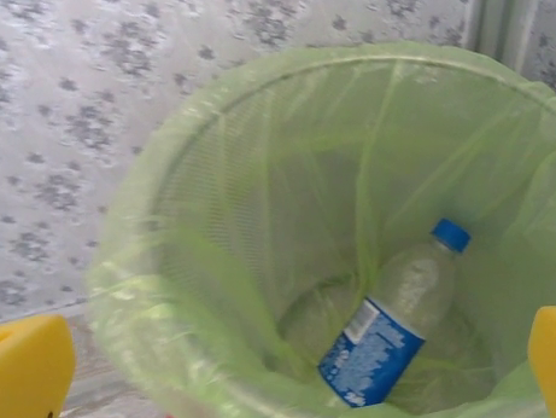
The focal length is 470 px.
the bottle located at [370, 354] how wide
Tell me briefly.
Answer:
Looks like 2.2 inches.
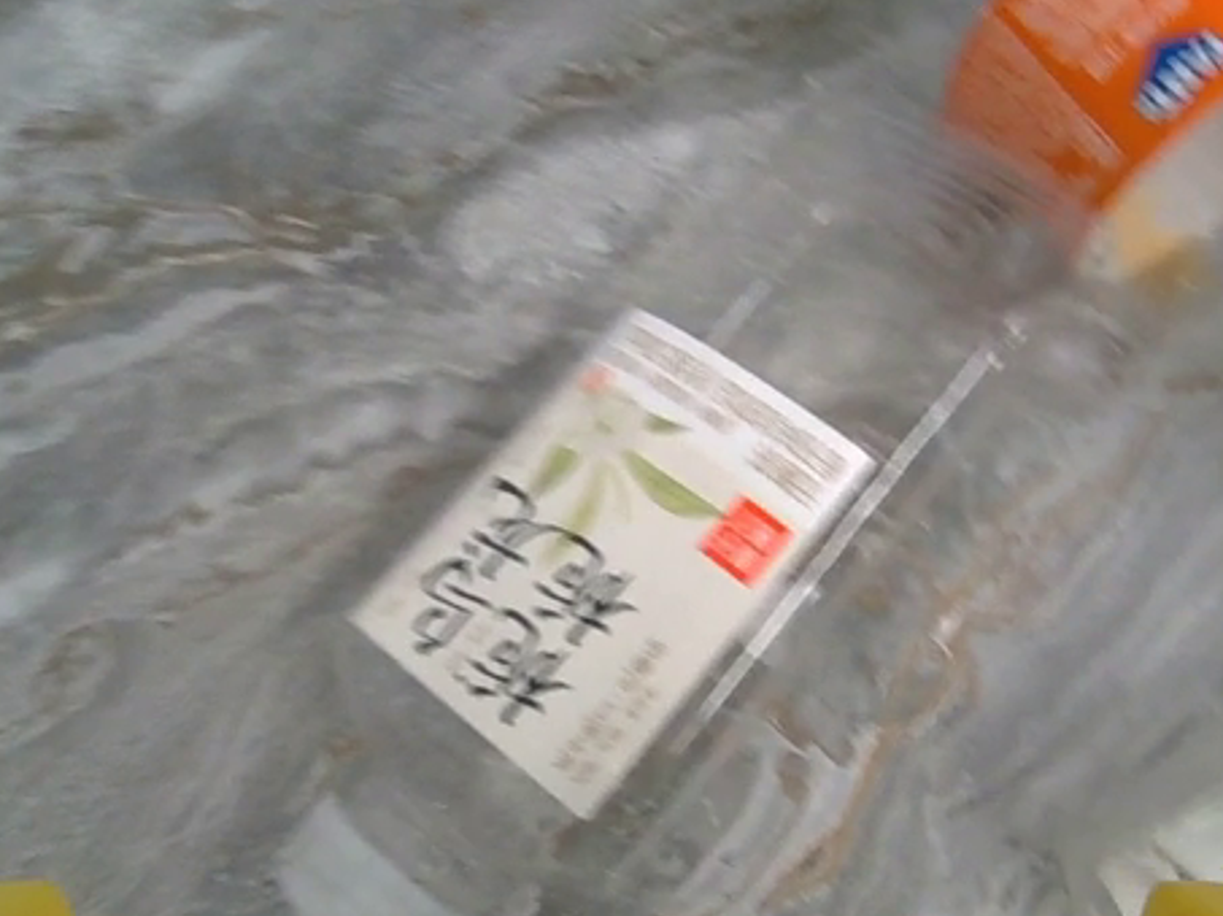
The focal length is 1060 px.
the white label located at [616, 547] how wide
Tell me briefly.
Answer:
Looks like 3.1 inches.
